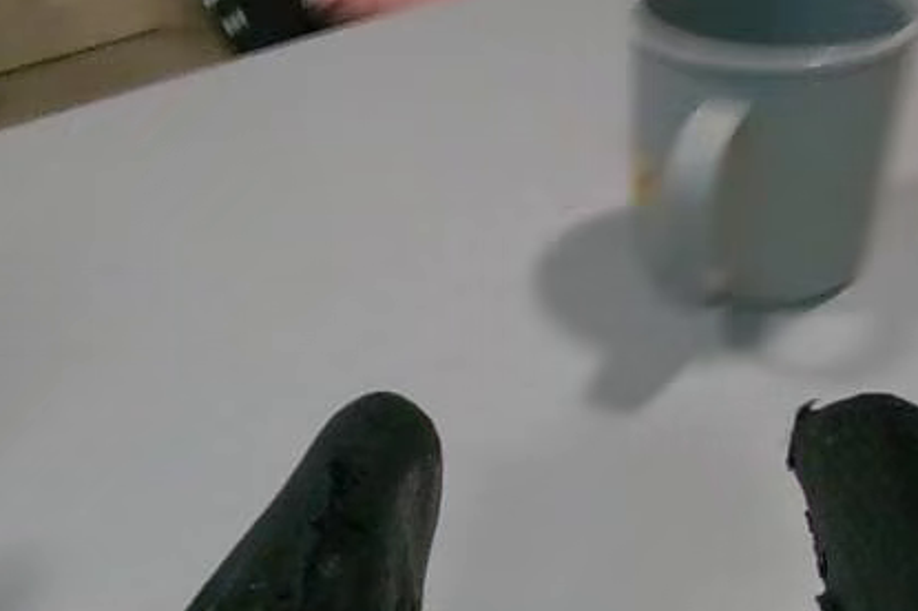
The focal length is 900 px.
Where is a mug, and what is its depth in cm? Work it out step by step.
Location: (759, 125)
Edges: (632, 116), (886, 156)
Size in pixels = sqrt((886 - 632)^2 + (156 - 116)^2) = 257 px
True size: about 7.2 cm
Distance from the camera = focal length * true size / size in pixels = 900 * 7.2 / 257 = 25.2 cm
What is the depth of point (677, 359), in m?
0.262
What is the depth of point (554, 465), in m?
0.233
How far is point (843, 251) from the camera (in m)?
0.270
